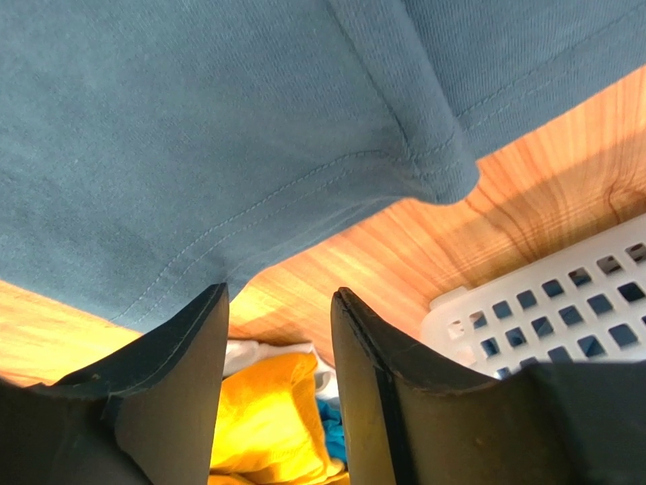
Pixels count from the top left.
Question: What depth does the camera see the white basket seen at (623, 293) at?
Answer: 0.169 meters

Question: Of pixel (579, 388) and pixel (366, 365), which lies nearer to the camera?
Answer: Pixel (579, 388)

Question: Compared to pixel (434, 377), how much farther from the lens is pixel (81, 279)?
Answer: 0.063 meters

